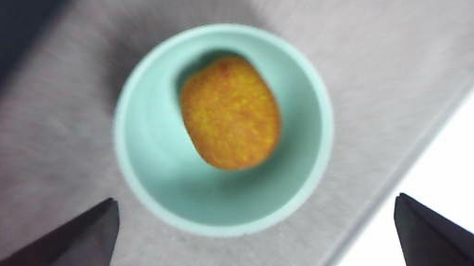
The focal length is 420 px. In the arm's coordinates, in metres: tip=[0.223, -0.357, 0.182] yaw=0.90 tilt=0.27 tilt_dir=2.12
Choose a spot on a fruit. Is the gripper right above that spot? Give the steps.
Fruit: pixel (229, 109)
Going straight down, the gripper lands at: (239, 133)
Offset right in the image ≈ -0.006 m
Offset up in the image ≈ 0.014 m
Image right, in the arm's axes = (cos(yaw), sin(yaw)) = (cos(0.90), sin(0.90)) = (0.622, 0.783)
Image up, in the arm's axes = (-sin(yaw), cos(yaw)) = (-0.783, 0.622)
Move = offset right × image right + offset up × image up = -0.006 × (0.622, 0.783) + 0.014 × (-0.783, 0.622) = (-0.015, 0.004) m
Goal = tip + move = (0.223, -0.357) + (-0.015, 0.004) = (0.208, -0.353) m
Length of the move = √((-0.015)² + 0.004²) = 0.016 m
Lined up (within 0.02 m)? 0.016 < 0.02, so yes
